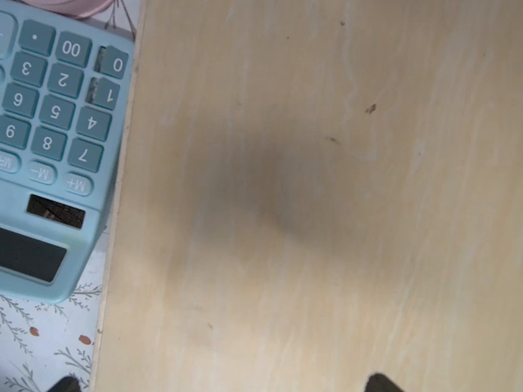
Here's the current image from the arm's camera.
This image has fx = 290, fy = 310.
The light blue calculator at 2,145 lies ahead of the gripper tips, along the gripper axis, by 4.2 inches.
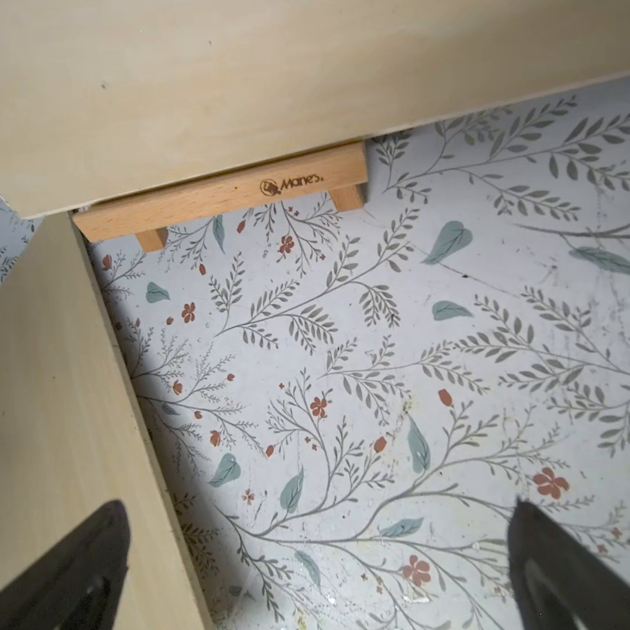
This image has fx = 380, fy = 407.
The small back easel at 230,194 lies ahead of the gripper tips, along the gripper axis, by 6.6 inches.
